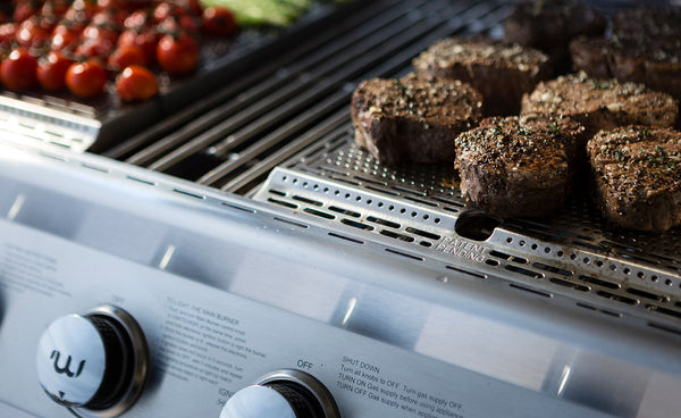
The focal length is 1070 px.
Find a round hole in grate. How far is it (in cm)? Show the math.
Position in the image: (476, 225)
Endpoints: (454, 225), (501, 224)
Size in pixels = sqrt((501 - 454)^2 + (225 - 224)^2) = 47 px
True size: about 2.4 cm
Depth = focal length * true size / size in pixels = 1070 * 2.4 / 47 = 54.6 cm
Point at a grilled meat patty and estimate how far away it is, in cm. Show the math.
Position in the image: (602, 102)
Endpoints: (524, 95), (678, 110)
Size in pixels = sqrt((678 - 524)^2 + (110 - 95)^2) = 155 px
True size: about 8.5 cm
Depth = focal length * true size / size in pixels = 1070 * 8.5 / 155 = 58.7 cm
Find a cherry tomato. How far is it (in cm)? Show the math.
Position in the image: (136, 84)
Endpoints: (116, 84), (158, 83)
Size in pixels = sqrt((158 - 116)^2 + (84 - 83)^2) = 42 px
True size: about 2.7 cm
Depth = focal length * true size / size in pixels = 1070 * 2.7 / 42 = 68.8 cm
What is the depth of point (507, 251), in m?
0.510
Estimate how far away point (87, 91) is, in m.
0.707
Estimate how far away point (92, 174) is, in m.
0.571
